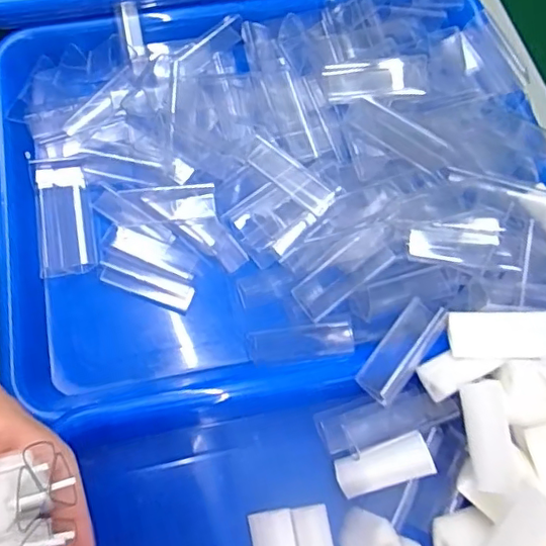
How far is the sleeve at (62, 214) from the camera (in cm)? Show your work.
Edges: (47, 164), (60, 277)
Actual span ≈ 6.7 cm
Apparent span = sqrt((60 - 47)^2 + (277 - 164)^2) = 114 px
Focal length ≈ 560 px
Depth = focal length * actual span / apparent span = 560 * 6.7 / 114 = 32.9 cm
